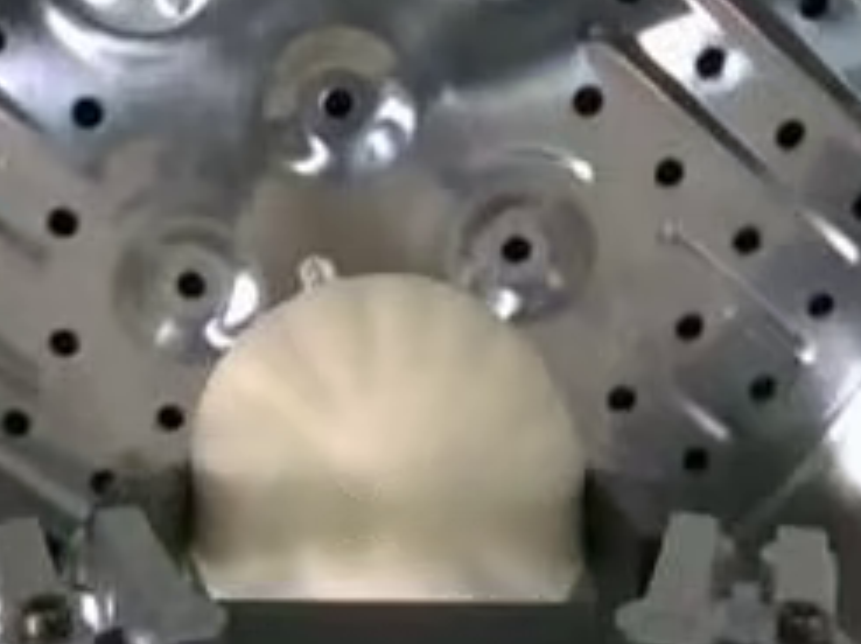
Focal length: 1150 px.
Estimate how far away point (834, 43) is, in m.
0.241
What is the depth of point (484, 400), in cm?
23.2
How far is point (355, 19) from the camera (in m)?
0.233
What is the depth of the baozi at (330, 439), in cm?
23.4
